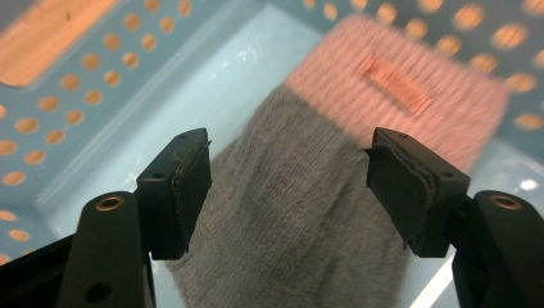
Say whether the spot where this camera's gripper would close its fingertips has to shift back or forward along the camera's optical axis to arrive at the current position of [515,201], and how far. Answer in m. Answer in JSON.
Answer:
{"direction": "back", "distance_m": 0.045}

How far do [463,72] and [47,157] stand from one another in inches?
8.36

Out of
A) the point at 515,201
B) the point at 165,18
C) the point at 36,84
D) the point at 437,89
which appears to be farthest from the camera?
the point at 165,18

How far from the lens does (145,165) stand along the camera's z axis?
16.4cm

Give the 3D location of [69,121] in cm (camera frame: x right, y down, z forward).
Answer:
(-11.3, -1.8, 15.4)

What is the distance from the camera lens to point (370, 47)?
118 mm

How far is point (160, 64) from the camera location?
0.17 meters

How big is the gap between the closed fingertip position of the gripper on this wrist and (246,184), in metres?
0.03

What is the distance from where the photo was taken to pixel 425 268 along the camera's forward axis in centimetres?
12.9

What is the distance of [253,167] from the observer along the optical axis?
0.13 m

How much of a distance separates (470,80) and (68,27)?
0.584ft

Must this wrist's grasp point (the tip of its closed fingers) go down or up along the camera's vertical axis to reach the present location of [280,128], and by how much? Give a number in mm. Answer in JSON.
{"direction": "up", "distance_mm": 18}

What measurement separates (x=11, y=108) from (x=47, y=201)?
6.1 cm

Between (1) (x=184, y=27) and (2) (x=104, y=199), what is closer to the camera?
(2) (x=104, y=199)

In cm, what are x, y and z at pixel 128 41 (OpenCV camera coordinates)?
(-7.9, -6.2, 15.2)

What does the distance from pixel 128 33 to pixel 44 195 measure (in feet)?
0.35

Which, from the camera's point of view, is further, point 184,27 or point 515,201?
point 184,27

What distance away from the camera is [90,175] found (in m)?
0.17

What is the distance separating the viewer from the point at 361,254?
11.3 centimetres

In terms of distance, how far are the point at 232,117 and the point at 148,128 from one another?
0.05 meters

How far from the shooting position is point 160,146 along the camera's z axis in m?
0.17

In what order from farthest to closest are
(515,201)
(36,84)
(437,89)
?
(36,84) → (437,89) → (515,201)

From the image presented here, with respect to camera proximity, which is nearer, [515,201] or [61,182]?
[515,201]

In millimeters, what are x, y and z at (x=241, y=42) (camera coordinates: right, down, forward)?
(-19, -71, 178)

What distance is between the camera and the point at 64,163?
165 mm

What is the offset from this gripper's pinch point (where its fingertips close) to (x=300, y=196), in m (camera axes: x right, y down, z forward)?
(0.002, 0.010, 0.001)

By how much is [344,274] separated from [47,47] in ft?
0.55
